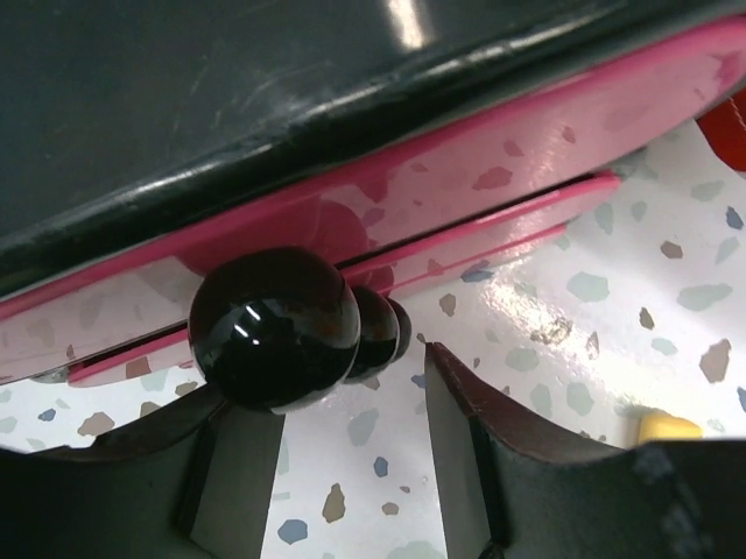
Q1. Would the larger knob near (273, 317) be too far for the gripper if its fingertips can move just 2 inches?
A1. Yes.

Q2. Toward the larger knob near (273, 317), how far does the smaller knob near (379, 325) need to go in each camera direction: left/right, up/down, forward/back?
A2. Left: 0.7 inches / up: 0.3 inches / back: 2.5 inches.

